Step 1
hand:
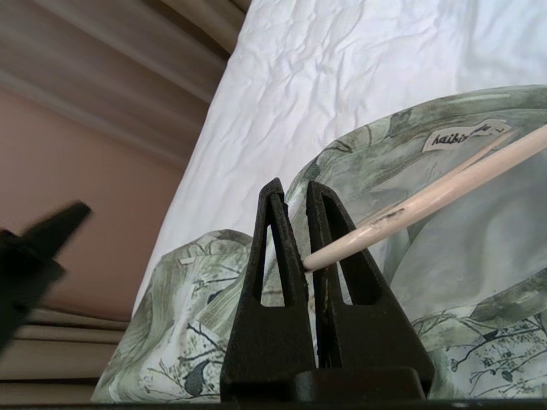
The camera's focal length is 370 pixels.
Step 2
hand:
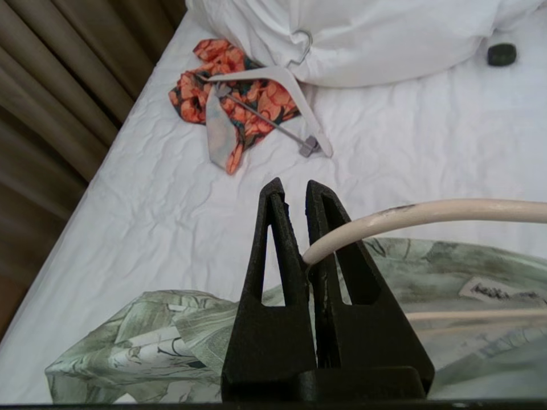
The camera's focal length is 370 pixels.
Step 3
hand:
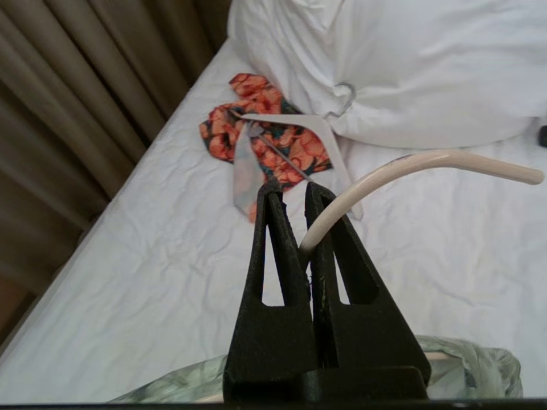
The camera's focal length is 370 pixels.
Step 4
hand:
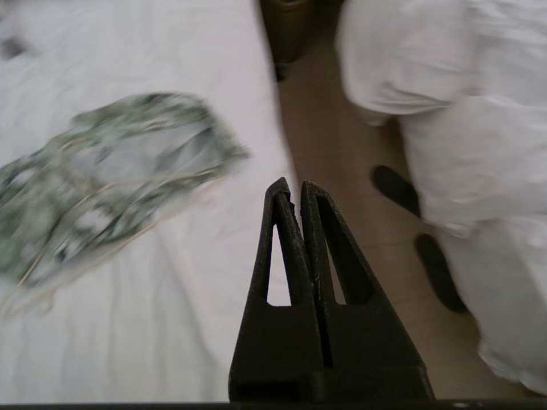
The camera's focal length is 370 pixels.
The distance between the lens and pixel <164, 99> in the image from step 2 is 1.09 m.
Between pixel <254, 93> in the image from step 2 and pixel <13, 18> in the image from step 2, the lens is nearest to pixel <254, 93> in the image from step 2.
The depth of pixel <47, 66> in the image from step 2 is 1.45 m.
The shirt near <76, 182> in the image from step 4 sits 0.62 m from the camera.
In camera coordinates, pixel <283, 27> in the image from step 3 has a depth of 0.90 m.
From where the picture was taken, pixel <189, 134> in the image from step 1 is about 1.69 m away.
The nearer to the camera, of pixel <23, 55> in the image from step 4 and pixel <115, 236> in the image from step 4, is pixel <115, 236> in the image from step 4.
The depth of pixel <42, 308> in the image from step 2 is 0.88 m.
